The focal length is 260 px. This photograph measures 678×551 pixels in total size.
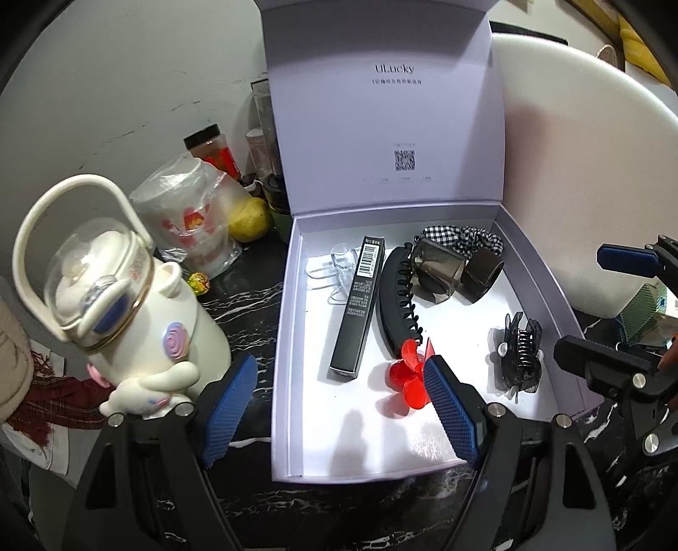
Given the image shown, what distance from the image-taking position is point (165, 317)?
0.415 ft

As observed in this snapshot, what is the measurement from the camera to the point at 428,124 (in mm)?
193

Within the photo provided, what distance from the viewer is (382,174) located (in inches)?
8.74

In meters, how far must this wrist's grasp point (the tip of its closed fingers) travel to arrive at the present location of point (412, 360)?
0.06

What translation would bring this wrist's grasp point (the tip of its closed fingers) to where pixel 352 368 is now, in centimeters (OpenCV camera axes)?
(1.1, 2.2, 4.4)

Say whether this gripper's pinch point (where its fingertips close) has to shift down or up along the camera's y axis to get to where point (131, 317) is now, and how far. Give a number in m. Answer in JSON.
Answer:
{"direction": "up", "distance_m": 0.018}

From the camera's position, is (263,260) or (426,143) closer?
(426,143)

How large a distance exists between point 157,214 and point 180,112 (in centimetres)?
23.6

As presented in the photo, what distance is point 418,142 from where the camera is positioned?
203 millimetres

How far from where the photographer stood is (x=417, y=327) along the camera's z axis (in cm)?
20.2

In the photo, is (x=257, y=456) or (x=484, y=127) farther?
(x=484, y=127)

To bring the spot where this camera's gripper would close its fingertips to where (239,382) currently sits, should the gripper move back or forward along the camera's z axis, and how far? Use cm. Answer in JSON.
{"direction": "back", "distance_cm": 3.9}

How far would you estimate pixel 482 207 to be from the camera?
0.23m

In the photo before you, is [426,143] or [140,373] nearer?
[140,373]

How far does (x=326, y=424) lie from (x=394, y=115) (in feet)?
0.85

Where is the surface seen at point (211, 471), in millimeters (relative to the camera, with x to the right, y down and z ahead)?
(-103, 150, 153)

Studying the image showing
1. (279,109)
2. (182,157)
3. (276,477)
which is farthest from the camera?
(182,157)

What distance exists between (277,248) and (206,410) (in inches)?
10.17

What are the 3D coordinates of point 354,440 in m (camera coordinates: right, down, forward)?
(0.012, 0.111, 0.164)

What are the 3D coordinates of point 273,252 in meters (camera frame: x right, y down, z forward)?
(-0.077, -0.041, 0.307)

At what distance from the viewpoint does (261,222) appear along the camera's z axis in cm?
29.7

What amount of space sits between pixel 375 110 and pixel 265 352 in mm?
237

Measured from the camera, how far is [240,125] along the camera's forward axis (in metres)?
0.34

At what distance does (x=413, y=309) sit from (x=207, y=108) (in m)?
0.41

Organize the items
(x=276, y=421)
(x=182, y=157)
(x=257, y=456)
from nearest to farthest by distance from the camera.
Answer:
(x=276, y=421) < (x=257, y=456) < (x=182, y=157)

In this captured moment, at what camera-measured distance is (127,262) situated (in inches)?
4.10

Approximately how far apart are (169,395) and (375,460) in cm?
14.3
